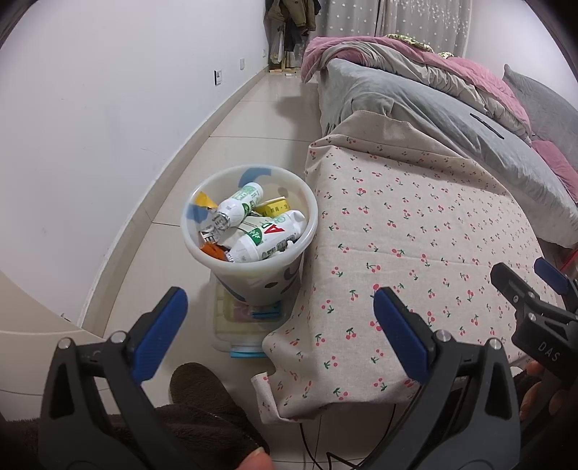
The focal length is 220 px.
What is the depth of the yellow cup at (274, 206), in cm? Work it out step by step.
True span ~ 4.5 cm
Edges: (259, 214), (287, 201)
Apparent span = sqrt((287 - 259)**2 + (214 - 201)**2) = 31 px
Depth = focal length * true span / apparent span = 220 * 4.5 / 31 = 31.9 cm
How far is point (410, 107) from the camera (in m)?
0.321
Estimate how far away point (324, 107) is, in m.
0.898
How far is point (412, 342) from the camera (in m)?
0.062
